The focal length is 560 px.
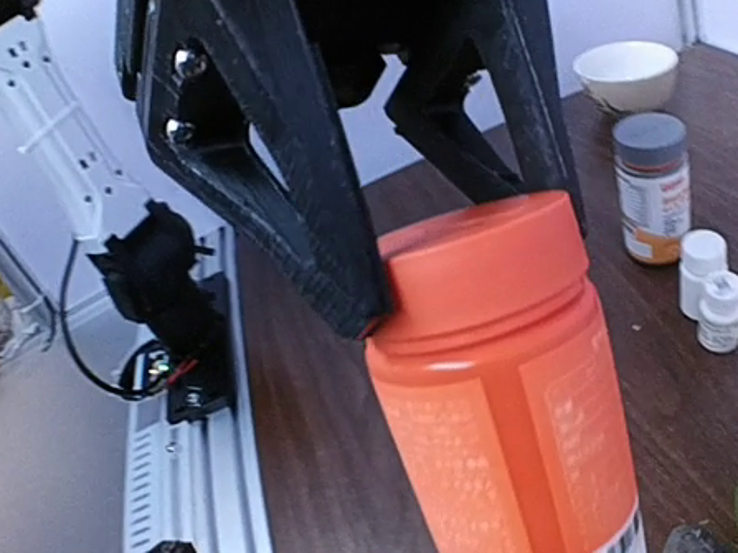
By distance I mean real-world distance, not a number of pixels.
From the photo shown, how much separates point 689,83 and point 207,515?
2.256 feet

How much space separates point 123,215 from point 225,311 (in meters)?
0.166

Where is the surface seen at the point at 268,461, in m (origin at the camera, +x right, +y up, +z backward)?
(-0.076, -0.135, -0.394)

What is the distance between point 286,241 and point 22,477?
547 mm

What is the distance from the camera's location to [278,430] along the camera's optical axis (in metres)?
0.417

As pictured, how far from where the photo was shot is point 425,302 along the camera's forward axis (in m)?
0.097

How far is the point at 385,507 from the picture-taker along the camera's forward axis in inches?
13.07

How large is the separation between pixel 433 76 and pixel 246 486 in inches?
13.00

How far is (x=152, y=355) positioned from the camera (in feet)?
1.818

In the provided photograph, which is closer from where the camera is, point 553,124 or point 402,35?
point 553,124

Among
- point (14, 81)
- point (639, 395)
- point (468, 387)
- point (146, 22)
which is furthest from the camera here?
point (14, 81)

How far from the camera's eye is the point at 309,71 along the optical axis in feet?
0.305

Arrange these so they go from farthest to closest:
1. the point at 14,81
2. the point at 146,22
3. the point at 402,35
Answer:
the point at 14,81 → the point at 402,35 → the point at 146,22

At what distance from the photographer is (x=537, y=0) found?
127 millimetres

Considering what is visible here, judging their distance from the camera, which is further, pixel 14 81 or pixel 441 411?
pixel 14 81

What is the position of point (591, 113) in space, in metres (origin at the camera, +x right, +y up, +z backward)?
(0.258, 0.192, -0.600)

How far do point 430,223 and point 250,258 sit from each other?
0.523 metres

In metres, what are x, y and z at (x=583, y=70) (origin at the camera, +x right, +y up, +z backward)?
(0.237, 0.233, -0.567)

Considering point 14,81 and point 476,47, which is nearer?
point 476,47

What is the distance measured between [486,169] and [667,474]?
23.1cm

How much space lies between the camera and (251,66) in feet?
0.294

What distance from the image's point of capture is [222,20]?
0.087m

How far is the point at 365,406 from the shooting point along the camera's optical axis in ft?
1.315
